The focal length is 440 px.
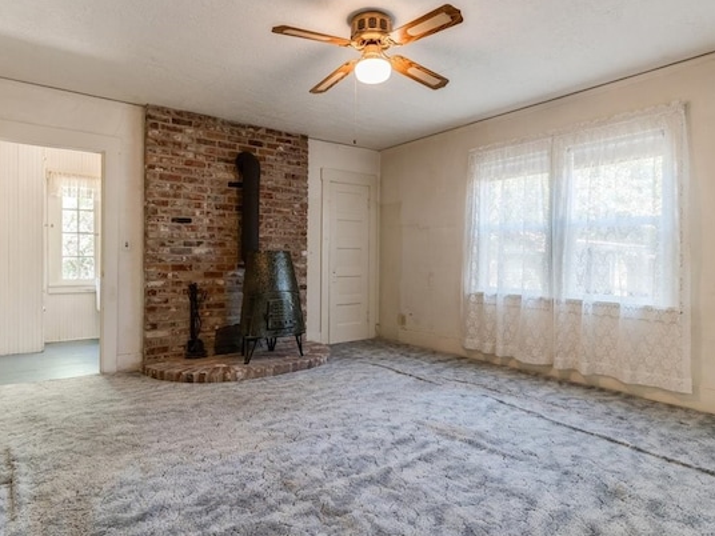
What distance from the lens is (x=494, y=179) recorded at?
4484mm

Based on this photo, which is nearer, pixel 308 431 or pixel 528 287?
pixel 308 431

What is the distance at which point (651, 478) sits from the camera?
7.13 feet

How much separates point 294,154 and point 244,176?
76cm

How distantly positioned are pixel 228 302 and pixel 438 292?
239 centimetres

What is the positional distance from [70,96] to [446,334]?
174 inches

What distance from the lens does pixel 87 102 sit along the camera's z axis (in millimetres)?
4005

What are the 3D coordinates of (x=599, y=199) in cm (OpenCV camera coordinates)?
(200, -57, 360)

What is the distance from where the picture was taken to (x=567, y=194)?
3812mm

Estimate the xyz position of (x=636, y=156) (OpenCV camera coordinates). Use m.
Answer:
(2.18, -0.87, 3.40)

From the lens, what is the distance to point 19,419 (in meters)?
2.92

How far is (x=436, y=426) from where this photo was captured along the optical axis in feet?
9.28

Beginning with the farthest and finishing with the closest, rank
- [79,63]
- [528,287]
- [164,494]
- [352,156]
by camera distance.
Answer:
[352,156] → [528,287] → [79,63] → [164,494]

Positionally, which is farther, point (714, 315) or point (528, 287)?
point (528, 287)

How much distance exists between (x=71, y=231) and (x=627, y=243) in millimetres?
6508

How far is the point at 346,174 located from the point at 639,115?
3.28 metres

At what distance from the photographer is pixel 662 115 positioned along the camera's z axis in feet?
10.8

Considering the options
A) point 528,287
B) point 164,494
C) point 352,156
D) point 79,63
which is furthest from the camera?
point 352,156

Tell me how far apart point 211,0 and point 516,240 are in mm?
3218

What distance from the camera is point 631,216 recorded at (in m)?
3.41

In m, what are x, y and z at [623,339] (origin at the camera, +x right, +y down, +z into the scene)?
(2.13, 0.57, 3.48)

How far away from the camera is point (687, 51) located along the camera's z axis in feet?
10.1

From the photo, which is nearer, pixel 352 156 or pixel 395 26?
pixel 395 26
